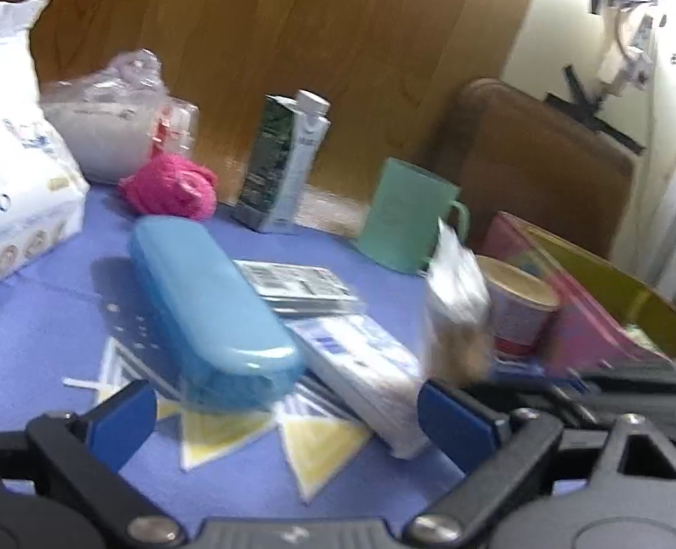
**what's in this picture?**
a gripper is over a table with a blue-purple cloth, holding things like a shiny blue case, a carton, a mug, a pink bundle and some packages.

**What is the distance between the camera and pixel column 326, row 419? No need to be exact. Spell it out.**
twenty-two centimetres

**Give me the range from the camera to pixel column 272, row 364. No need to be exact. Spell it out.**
nineteen centimetres

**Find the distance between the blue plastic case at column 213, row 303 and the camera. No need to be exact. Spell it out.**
twenty-one centimetres

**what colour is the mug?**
light green

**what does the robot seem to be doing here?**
it looks like it's reaching in to pick something up from the cluttered table.

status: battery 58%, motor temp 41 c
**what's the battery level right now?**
58%

